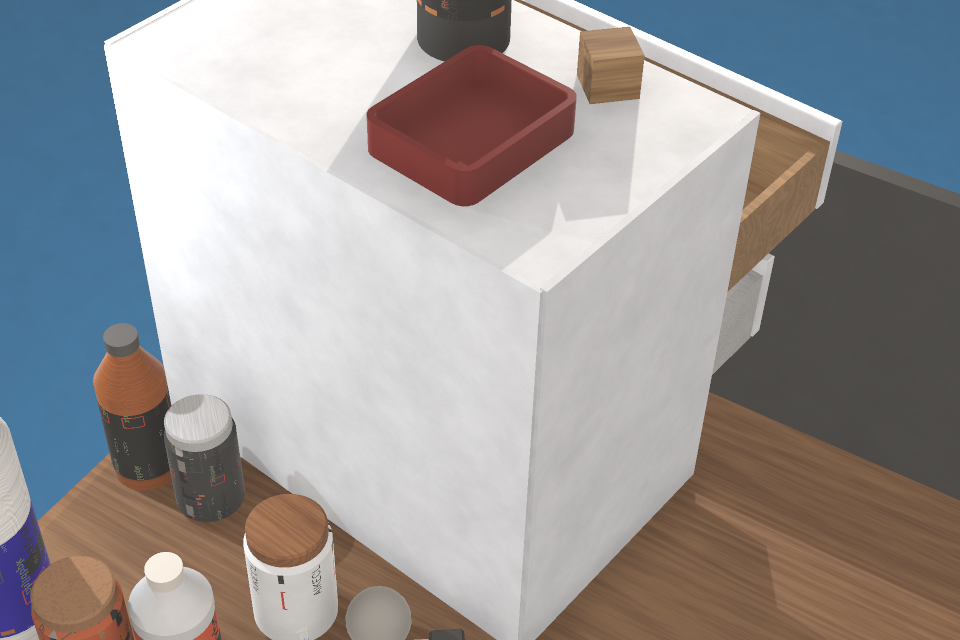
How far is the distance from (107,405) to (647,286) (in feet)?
1.70

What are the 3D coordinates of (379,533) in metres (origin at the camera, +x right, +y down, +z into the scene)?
(-0.091, 0.193, 1.332)

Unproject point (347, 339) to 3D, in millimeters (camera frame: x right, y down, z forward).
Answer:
(-106, 16, 1184)

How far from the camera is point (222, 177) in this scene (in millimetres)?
1175

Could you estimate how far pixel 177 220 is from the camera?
126.3cm

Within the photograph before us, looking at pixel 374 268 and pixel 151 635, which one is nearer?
pixel 374 268

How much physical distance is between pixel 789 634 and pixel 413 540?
0.34 meters

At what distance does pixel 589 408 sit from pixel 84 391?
6.001ft

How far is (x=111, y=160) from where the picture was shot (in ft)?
10.74

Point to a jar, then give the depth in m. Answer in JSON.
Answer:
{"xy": [291, 568], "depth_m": 1.211}

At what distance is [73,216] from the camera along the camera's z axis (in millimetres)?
3134

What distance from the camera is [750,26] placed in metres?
3.71

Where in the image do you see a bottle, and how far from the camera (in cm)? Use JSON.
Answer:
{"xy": [133, 409], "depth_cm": 132.9}

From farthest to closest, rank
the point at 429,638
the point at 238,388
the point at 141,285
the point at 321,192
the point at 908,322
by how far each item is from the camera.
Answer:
the point at 141,285 > the point at 908,322 > the point at 238,388 > the point at 429,638 > the point at 321,192

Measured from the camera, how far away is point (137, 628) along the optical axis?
1.18m

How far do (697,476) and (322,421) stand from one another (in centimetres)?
38.3

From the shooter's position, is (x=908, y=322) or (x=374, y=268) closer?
(x=374, y=268)

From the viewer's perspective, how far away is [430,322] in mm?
1091

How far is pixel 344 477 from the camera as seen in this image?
4.324 feet
